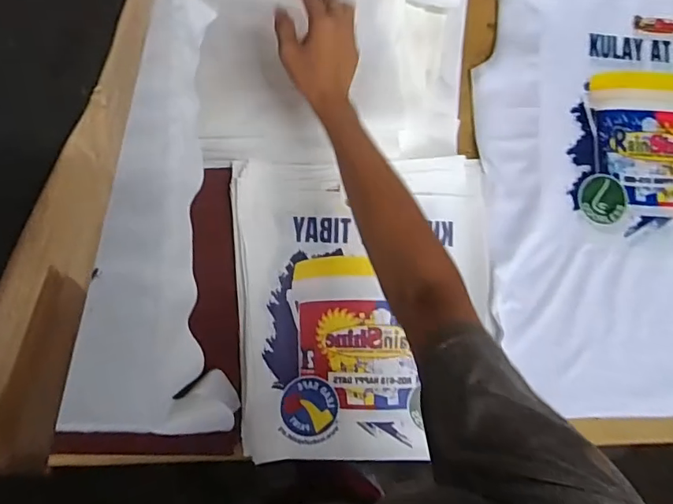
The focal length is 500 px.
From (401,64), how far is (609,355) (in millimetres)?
516

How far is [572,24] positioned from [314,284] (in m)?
0.520

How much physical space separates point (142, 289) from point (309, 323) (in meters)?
0.273

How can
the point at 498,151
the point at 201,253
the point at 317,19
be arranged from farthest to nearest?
the point at 498,151, the point at 201,253, the point at 317,19

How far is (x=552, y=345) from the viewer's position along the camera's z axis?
699mm

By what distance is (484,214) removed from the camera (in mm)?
689

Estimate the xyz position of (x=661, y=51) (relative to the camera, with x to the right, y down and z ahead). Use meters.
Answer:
(0.476, -0.293, 0.737)

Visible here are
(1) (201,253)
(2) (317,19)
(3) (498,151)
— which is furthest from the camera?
(3) (498,151)

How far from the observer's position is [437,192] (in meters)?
0.695

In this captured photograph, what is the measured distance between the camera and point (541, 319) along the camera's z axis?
68.7 cm

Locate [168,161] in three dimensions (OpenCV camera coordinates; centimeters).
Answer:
(-14.8, -7.9, 44.2)

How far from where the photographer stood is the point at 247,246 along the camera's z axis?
653 millimetres

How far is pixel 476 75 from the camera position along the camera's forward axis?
71.3 centimetres

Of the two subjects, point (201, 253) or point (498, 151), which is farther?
point (498, 151)

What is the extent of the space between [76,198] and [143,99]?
0.200 metres

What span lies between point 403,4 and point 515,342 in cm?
47.5

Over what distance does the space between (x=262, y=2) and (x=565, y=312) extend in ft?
1.903

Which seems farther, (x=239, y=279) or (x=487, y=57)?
(x=487, y=57)

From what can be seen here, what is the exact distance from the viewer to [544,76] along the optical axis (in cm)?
70.3

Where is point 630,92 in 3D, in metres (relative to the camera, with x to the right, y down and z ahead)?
(0.419, -0.228, 0.719)

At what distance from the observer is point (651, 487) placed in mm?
1383

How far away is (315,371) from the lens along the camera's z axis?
0.666m
